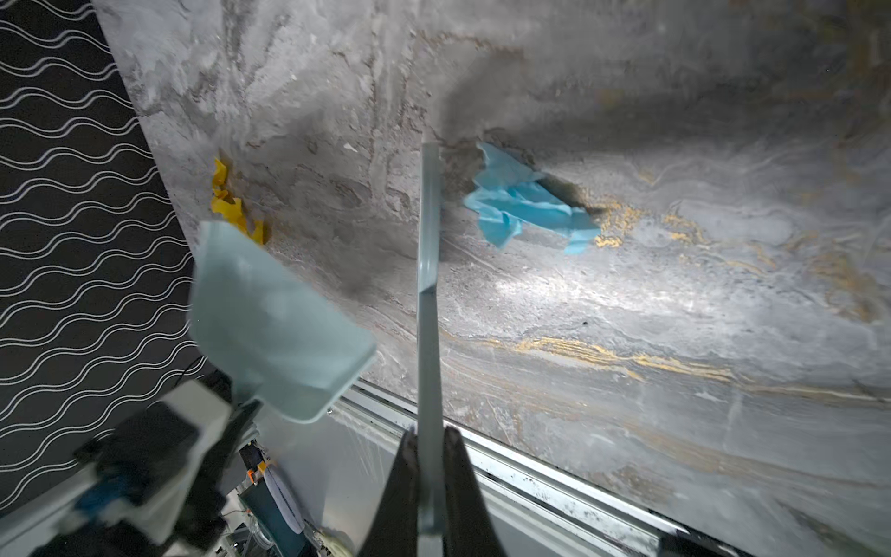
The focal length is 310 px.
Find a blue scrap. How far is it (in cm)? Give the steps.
Position in the image: (520, 207)
Edge pixels: (474, 183), (584, 249)
Size in the image = sqrt((584 - 474)^2 + (249 - 183)^2) = 128 px
Actual size ≈ 7.6 cm
Depth = focal length * actual size / size in the image = 310 * 7.6 / 128 = 18.4 cm
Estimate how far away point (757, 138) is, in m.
0.12
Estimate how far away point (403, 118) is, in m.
0.22
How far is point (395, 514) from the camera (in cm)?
6.4
